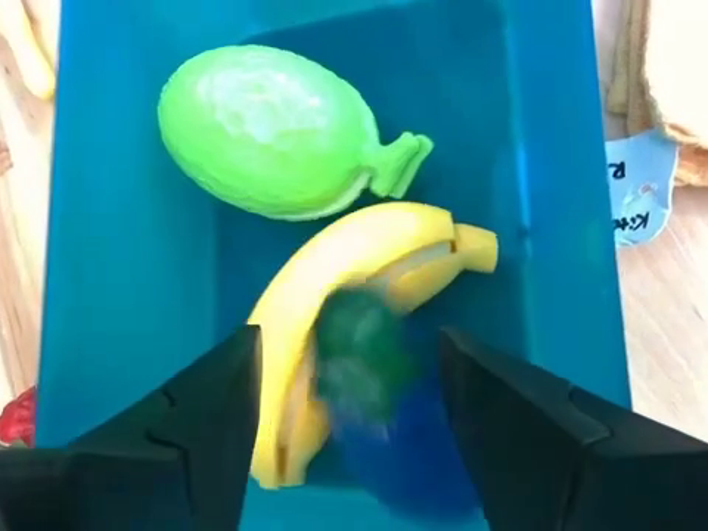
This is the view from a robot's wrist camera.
The spot at pixel column 686, row 81 is at a depth of 0.129 m.
The banana @ column 286, row 313 is at a depth of 0.111 m.
The real-world distance between the pale green fruit @ column 267, row 134 and the banana @ column 286, row 313 is approximately 0.050 m.
The z-distance from the camera to the spot at pixel column 412, row 229 is 0.122 m.
